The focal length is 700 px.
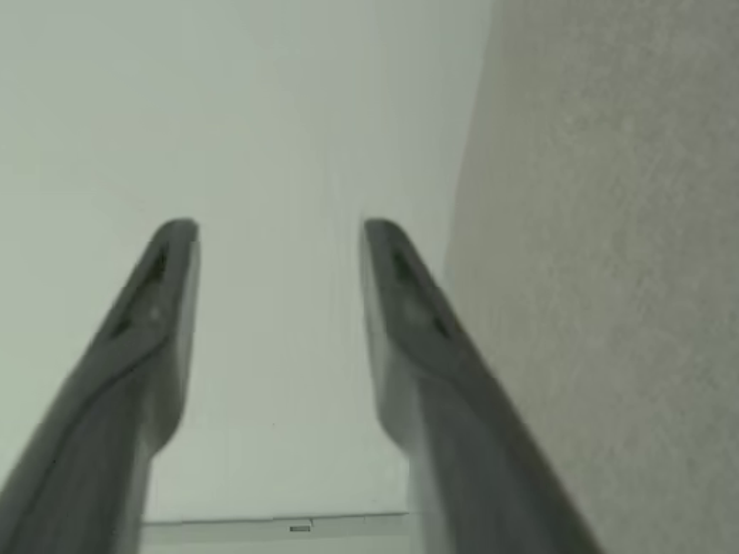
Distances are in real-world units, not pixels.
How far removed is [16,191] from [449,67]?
43.6 cm

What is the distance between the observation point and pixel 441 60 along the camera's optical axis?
63.6 cm

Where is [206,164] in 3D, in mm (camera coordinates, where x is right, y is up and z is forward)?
(-160, 112, 663)

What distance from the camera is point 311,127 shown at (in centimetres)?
65.8

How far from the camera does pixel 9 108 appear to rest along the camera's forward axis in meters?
0.588

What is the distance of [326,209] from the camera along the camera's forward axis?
28.44 inches

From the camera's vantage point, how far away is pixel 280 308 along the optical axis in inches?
30.75

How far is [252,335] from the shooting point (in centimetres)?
78.9

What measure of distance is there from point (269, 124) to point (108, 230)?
0.205 metres

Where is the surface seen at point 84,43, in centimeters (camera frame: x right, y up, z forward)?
(-24.9, 20.5, 56.5)

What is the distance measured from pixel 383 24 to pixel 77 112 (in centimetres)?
29.2

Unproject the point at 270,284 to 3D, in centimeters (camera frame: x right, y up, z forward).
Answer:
(-11.0, -0.7, 76.7)

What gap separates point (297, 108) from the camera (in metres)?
0.643

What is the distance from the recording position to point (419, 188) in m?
0.725

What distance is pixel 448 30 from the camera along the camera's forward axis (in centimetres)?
61.8
